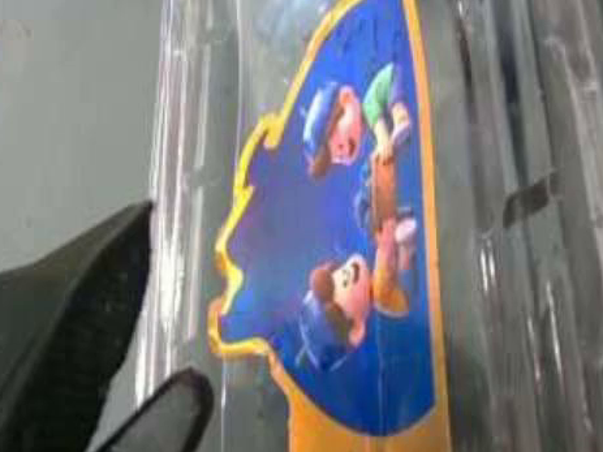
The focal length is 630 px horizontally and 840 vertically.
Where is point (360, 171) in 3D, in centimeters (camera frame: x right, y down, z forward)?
(1.3, -0.9, 13.8)

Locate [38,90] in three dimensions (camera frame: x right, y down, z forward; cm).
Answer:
(-12.0, -4.7, 29.7)

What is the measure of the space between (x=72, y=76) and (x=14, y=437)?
0.726ft

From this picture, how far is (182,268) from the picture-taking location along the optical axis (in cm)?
19.4

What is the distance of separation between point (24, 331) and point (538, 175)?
0.097m

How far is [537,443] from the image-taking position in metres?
0.115

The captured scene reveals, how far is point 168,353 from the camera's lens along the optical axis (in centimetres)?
18.8

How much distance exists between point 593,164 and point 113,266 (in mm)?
94

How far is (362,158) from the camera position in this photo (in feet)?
0.456

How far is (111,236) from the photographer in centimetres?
11.1

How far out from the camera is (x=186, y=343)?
0.183 metres

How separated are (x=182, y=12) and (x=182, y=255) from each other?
0.077m

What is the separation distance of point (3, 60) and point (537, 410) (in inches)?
12.04

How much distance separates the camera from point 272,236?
5.90 inches

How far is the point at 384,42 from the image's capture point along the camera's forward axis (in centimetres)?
14.3

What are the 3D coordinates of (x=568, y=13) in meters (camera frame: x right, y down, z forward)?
(0.060, -0.035, 0.134)

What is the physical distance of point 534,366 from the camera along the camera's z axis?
0.118 meters

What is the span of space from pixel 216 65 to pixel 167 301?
6.0 centimetres
